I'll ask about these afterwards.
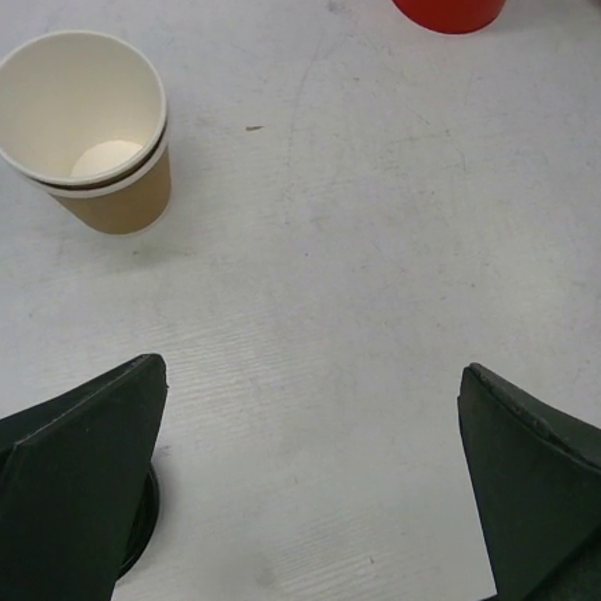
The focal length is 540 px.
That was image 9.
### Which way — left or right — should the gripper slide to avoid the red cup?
left

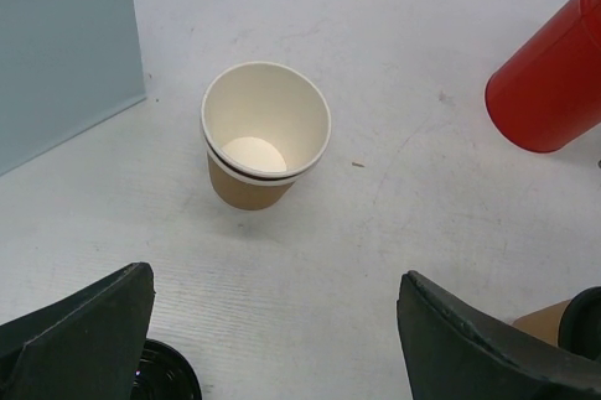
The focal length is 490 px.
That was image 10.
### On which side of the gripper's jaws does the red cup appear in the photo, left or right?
right

